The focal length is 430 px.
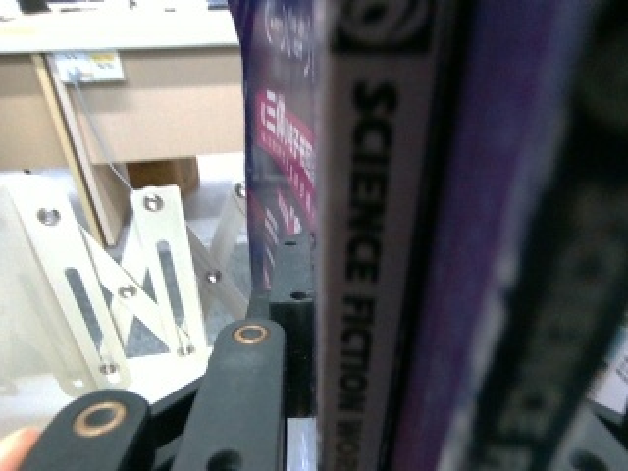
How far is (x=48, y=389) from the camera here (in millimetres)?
222

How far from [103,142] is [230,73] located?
0.466 m

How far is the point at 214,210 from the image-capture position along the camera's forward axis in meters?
1.820

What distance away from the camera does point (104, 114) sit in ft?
4.273

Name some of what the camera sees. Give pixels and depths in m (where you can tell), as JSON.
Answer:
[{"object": "purple book", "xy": [477, 195]}, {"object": "white stand", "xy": [42, 295], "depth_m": 0.220}]

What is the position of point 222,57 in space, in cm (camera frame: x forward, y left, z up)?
(127.7, 27.5, 53.5)

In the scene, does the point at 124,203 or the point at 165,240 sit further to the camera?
the point at 124,203

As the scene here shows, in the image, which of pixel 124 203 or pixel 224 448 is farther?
pixel 124 203

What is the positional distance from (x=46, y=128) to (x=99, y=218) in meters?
0.343

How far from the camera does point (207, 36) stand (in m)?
1.225

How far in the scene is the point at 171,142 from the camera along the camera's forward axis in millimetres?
1397

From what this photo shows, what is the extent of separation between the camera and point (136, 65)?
4.061ft

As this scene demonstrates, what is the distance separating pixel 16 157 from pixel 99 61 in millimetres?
423

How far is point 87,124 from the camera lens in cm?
130.7

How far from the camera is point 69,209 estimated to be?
20.5cm

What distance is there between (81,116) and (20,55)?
0.211 metres

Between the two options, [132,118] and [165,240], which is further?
[132,118]

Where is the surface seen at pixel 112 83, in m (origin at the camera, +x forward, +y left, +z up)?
(1.250, 0.597, 0.451)
